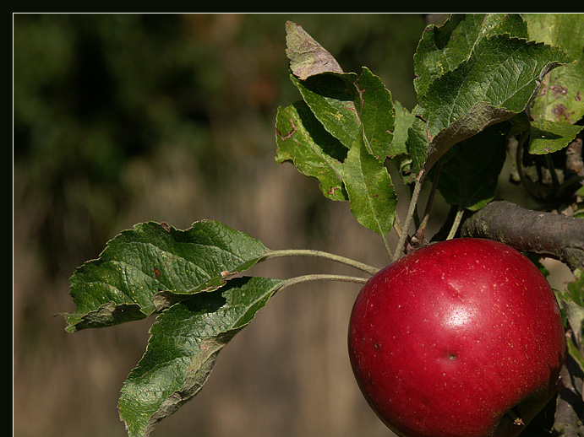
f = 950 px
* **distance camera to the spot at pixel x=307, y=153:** 0.344m
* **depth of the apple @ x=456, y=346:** 0.295m
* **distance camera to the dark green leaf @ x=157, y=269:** 0.327m
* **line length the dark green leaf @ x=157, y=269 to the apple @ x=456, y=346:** 0.106m
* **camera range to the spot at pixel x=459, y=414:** 0.300m
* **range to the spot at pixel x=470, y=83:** 0.307m
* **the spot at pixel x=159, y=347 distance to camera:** 0.315m
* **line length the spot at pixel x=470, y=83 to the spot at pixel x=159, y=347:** 0.133m
